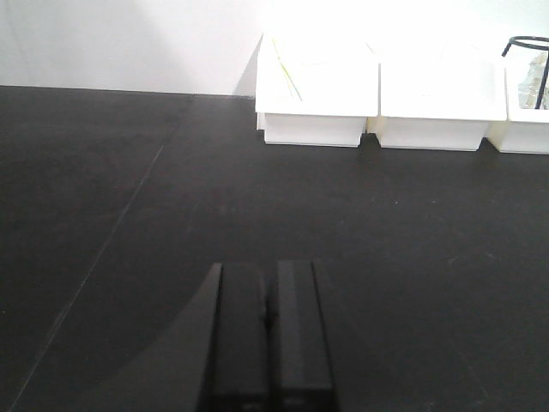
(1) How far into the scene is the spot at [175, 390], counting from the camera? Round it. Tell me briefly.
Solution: The z-distance from the camera to the spot at [175, 390] is 6 cm.
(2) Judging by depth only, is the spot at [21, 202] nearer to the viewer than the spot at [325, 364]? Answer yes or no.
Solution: no
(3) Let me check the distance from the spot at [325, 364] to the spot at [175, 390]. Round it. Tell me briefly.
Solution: The spot at [325, 364] and the spot at [175, 390] are 3 cm apart.
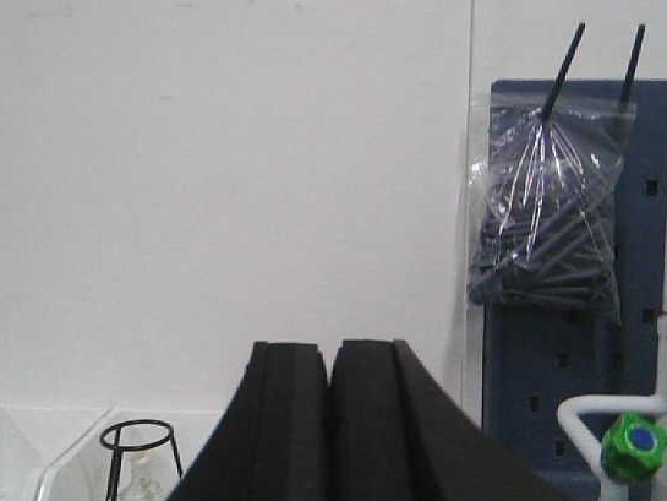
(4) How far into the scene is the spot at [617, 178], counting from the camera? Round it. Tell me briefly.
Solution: The z-distance from the camera to the spot at [617, 178] is 73 cm.
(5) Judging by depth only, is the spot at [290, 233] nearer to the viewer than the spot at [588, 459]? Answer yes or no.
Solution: no
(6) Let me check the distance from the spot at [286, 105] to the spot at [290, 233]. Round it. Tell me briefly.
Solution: The spot at [286, 105] and the spot at [290, 233] are 17 cm apart.
